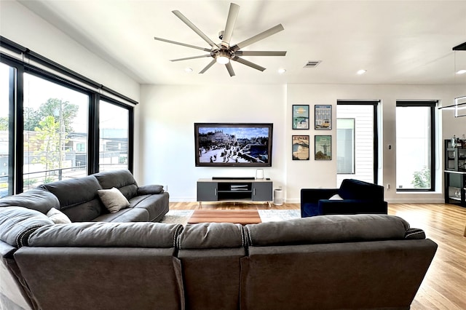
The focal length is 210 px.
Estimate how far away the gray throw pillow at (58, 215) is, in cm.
191.6
